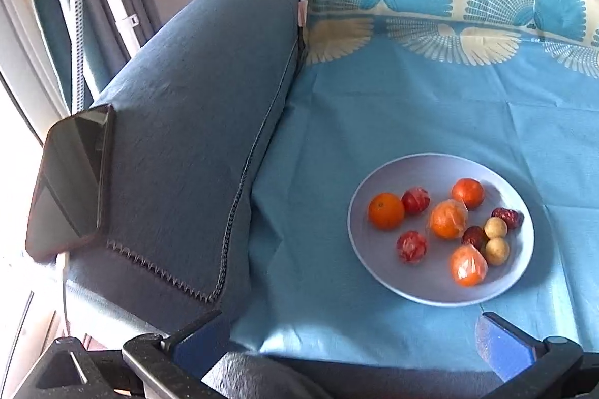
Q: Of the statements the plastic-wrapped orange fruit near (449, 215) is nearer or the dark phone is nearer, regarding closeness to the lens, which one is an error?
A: The plastic-wrapped orange fruit is nearer
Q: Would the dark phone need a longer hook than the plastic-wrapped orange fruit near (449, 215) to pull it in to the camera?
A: No
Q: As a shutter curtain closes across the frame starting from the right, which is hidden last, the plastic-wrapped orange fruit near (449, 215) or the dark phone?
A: The dark phone
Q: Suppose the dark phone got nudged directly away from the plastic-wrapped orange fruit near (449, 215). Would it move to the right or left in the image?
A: Left
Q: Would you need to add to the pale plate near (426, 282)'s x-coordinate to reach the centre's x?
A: No
